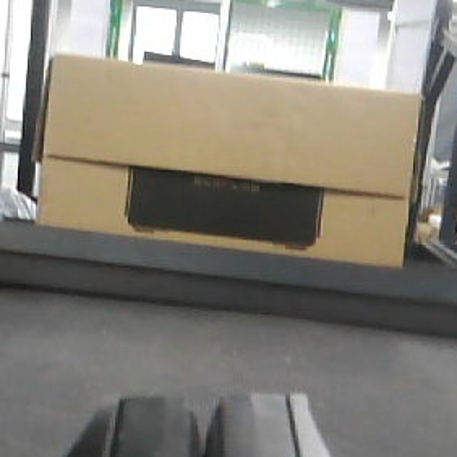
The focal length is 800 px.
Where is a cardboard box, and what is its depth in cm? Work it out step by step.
Location: (251, 162)
Endpoints: (46, 138), (410, 181)
Apparent span = sqrt((410 - 46)**2 + (181 - 138)**2) = 367 px
Physical span ~ 43.1 cm
Distance from the camera = focal length * physical span / apparent span = 800 * 43.1 / 367 = 94.0 cm
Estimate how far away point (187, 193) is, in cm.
93.4
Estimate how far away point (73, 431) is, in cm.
58.5
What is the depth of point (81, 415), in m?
0.61
